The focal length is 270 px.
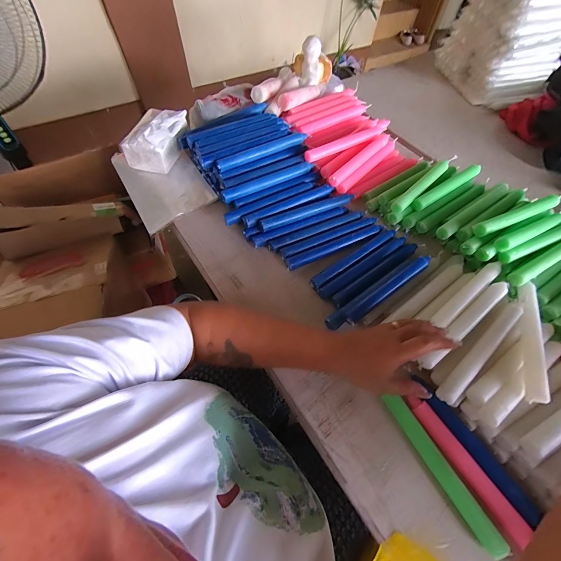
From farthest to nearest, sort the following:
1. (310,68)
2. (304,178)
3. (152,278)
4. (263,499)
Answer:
(152,278) → (310,68) → (304,178) → (263,499)

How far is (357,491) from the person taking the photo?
33.1cm

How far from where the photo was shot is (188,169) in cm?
60.2

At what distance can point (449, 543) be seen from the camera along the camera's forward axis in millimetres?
306

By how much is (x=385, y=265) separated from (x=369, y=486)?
12.76 inches

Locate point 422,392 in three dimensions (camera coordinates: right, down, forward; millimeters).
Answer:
(173, 137, 328)

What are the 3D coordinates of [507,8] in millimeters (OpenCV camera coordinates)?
(559, -672, 664)

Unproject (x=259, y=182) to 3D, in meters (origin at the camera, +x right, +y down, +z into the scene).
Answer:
(-0.040, -0.191, 0.524)

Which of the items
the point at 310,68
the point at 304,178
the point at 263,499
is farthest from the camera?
the point at 310,68

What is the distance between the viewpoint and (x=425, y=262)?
0.457 metres

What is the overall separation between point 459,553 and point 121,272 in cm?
91.2

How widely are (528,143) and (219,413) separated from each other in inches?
38.55

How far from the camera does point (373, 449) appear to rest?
0.349 meters

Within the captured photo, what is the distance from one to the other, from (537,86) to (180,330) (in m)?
1.218

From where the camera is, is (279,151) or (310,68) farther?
(310,68)

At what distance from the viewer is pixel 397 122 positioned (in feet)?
2.376

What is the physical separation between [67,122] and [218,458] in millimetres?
2122

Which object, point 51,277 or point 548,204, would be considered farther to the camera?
point 51,277

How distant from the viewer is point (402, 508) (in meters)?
0.321

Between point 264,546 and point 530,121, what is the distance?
1041 millimetres

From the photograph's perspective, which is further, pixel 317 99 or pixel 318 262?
pixel 317 99

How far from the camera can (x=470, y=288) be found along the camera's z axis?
41.7cm

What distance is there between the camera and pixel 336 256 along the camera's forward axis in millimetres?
487
